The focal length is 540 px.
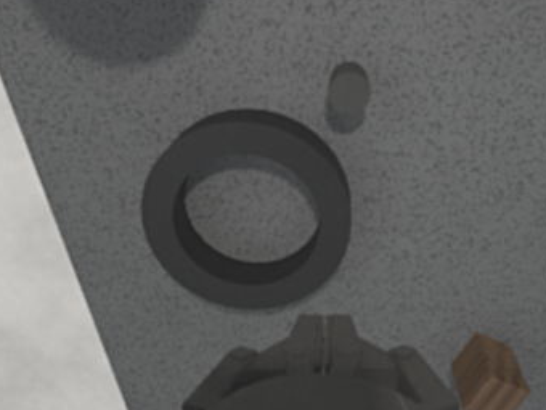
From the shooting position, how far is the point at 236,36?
0.264 metres

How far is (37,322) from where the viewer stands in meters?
0.356

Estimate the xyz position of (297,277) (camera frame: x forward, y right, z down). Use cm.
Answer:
(29.1, 1.4, 3.9)

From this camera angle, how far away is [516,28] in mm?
245

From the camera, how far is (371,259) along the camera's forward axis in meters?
0.309

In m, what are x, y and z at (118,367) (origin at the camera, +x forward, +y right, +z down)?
(0.365, -0.098, 0.105)

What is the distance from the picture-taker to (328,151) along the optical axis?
10.77 inches

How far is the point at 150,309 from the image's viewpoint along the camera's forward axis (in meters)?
0.342

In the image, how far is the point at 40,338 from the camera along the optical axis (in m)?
0.362

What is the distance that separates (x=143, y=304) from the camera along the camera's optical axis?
13.43 inches

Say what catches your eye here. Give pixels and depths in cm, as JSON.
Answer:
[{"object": "cap", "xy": [349, 87], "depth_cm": 24.1}, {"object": "block", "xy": [488, 378], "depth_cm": 28.8}]
